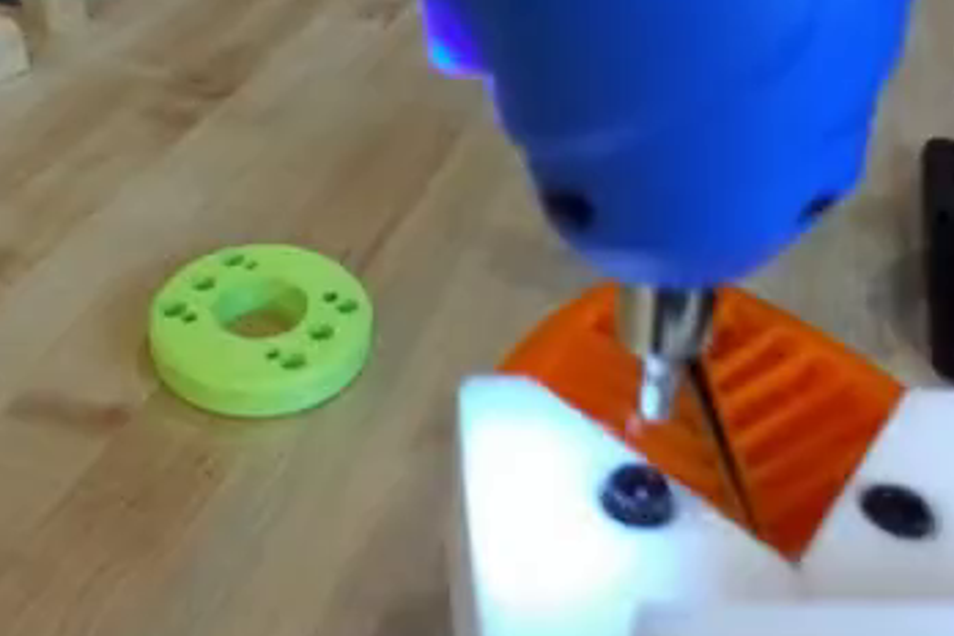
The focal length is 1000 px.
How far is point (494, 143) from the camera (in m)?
0.548
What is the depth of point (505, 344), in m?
0.419
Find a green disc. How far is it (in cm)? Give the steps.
Pixel: (259, 316)
Endpoints: (149, 330), (371, 330)
Size in the image = 371 - 149 = 222 px
Actual size: about 8.6 cm
Distance from the camera = focal length * actual size / size in the image = 1000 * 8.6 / 222 = 38.7 cm
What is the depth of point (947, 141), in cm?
55.4
